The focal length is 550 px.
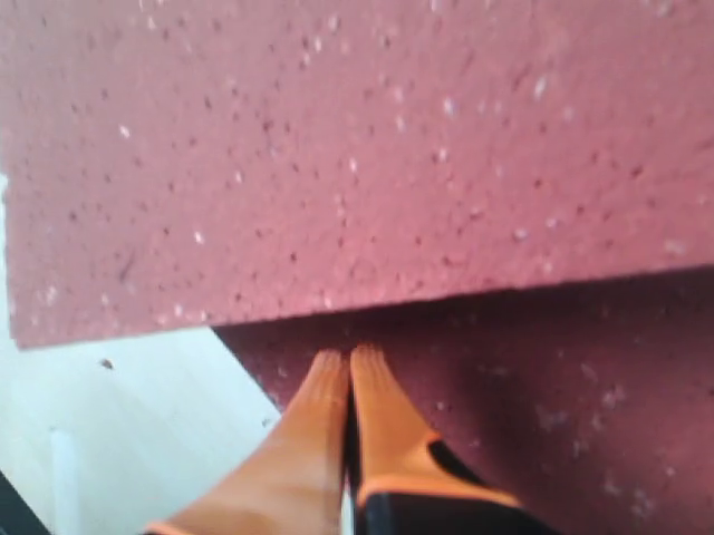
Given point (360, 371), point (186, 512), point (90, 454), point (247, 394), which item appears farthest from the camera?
point (90, 454)

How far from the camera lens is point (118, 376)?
0.275 metres

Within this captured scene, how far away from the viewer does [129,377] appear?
0.890 feet

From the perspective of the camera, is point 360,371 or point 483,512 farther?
point 360,371

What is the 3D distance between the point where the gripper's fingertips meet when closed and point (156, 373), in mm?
173

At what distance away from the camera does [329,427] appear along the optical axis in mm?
84

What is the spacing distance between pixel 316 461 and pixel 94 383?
24.9 cm

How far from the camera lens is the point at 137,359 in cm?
26.9

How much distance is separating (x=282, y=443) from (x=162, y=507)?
22.0cm

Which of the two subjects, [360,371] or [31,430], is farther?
[31,430]

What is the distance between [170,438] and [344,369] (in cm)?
18.8

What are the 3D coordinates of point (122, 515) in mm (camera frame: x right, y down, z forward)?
(-115, 134, 274)

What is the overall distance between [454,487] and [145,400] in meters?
0.232

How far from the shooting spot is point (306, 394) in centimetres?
9.4

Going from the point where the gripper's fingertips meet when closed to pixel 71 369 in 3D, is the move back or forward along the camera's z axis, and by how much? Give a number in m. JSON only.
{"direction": "forward", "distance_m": 0.172}

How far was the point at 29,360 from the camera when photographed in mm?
310

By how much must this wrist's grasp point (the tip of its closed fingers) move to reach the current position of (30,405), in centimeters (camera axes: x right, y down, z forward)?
(-18.0, 5.8, 18.9)

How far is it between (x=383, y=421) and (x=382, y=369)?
0.019 metres

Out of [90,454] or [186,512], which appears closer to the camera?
[186,512]

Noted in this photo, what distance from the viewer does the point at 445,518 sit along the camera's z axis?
0.203 feet

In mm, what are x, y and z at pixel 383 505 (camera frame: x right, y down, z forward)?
(3, 30, 64)

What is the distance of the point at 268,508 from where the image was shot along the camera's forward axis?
2.47 inches

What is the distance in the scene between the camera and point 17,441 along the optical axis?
0.315 metres

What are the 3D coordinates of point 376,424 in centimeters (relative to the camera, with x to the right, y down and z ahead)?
(0.3, 2.8, 8.5)

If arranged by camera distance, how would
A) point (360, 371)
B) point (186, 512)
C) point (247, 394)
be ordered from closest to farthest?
point (186, 512), point (360, 371), point (247, 394)
